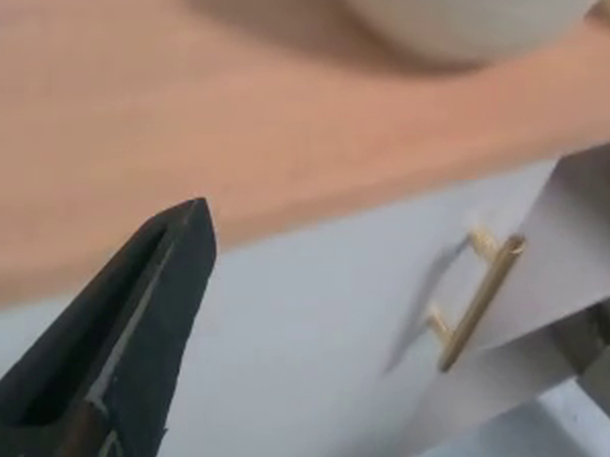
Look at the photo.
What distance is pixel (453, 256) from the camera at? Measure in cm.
I'd estimate 37.8 centimeters.
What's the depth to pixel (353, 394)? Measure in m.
The depth is 0.498 meters.
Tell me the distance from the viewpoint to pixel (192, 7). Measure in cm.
I'd say 31.0 centimeters.
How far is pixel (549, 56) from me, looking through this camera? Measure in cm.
33.1 centimeters.
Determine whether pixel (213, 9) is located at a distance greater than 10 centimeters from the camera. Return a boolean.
True
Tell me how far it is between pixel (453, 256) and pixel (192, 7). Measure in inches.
Best guess: 7.5 inches.
